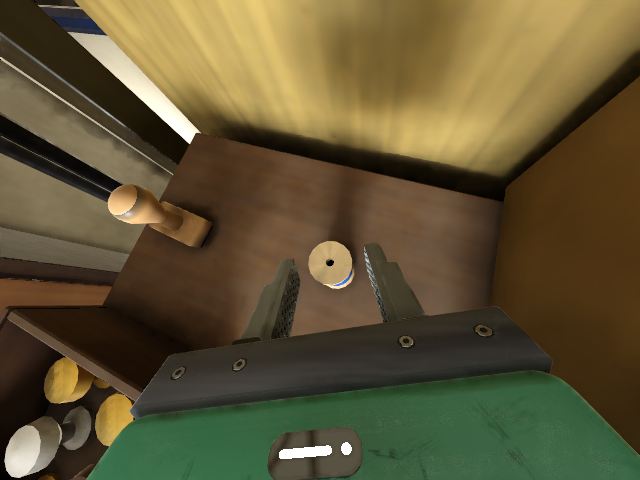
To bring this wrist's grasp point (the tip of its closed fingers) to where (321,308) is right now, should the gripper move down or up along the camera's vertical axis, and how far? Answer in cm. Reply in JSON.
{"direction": "down", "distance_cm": 4.3}

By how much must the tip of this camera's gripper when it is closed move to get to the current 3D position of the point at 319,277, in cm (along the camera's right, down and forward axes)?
(-0.8, 1.0, 0.1)

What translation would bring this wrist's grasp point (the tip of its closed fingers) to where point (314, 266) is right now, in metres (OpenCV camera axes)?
(-0.012, 0.003, 0.004)

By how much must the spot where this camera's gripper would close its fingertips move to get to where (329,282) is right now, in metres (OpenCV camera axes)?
(-0.001, 0.013, -0.001)

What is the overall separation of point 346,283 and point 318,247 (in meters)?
0.047

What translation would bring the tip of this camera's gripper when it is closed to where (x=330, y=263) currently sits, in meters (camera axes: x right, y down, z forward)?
(0.000, 0.001, 0.009)

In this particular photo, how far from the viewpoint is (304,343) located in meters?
0.073

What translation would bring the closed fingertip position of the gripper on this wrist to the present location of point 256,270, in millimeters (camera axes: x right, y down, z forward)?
(-68, 13, 57)

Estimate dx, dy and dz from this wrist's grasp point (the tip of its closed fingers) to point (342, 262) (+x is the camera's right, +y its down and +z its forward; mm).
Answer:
(8, 0, 1)

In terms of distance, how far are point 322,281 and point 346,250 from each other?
0.028 m

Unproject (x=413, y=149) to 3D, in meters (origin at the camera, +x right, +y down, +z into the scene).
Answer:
(0.089, -0.086, 0.221)

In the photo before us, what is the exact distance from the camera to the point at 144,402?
6.7 cm

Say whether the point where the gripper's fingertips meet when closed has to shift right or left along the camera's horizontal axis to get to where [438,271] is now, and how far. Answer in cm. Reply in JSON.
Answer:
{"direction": "right", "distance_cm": 9.0}

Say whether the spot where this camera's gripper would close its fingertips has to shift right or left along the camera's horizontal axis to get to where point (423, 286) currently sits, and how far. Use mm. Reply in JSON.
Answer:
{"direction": "right", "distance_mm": 77}

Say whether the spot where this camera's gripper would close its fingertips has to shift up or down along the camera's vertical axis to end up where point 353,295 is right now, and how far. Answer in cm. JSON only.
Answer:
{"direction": "down", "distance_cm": 3.1}

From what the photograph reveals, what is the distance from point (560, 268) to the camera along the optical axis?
11.6 cm

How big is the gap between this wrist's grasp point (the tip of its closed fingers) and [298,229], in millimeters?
71

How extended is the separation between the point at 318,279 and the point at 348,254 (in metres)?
0.028

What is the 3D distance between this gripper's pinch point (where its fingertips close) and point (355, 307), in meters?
0.056

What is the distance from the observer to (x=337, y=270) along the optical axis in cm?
16.4
